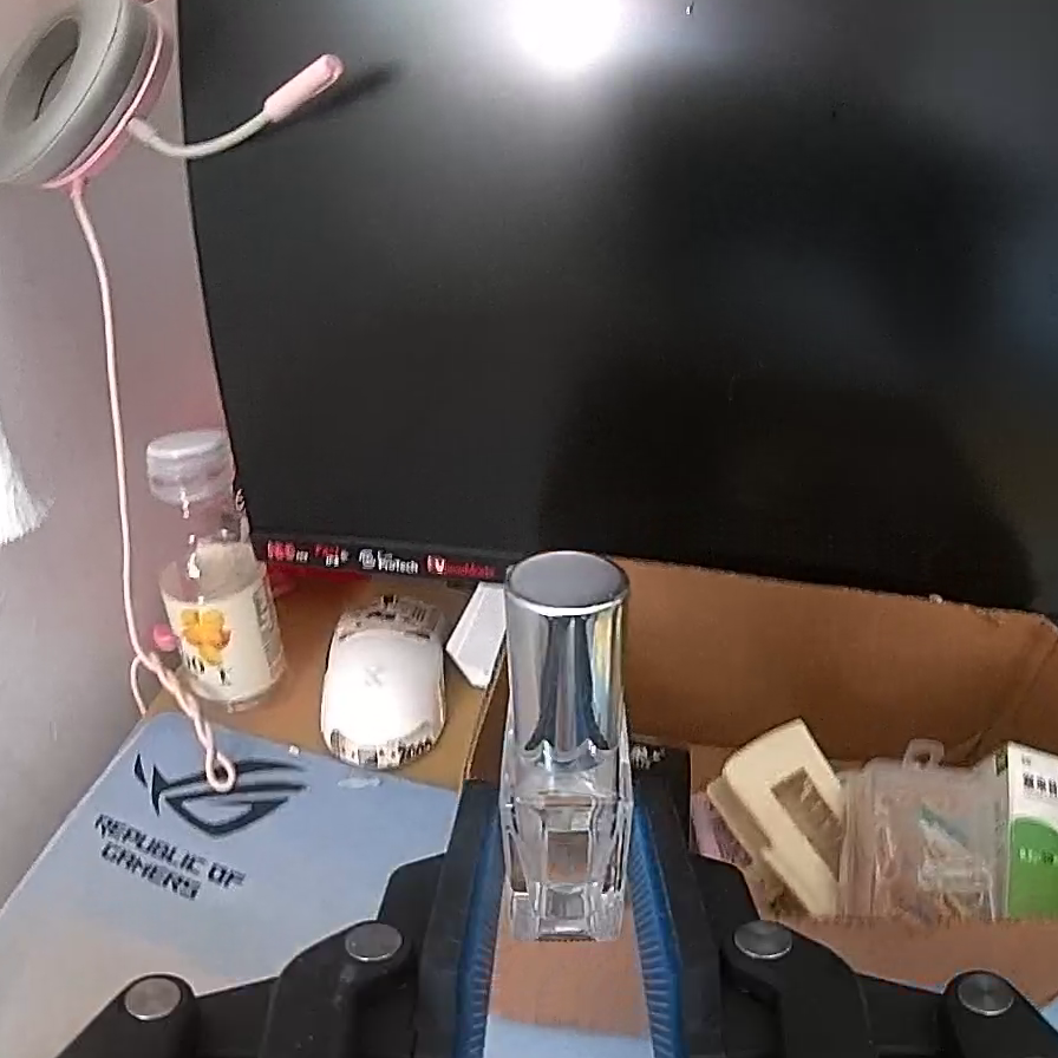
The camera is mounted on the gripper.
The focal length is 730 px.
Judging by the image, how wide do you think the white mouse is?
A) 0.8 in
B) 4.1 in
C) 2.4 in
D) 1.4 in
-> C
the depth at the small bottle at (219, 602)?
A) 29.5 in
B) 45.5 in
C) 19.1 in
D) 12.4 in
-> D
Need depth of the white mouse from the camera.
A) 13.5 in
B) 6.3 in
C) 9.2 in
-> A
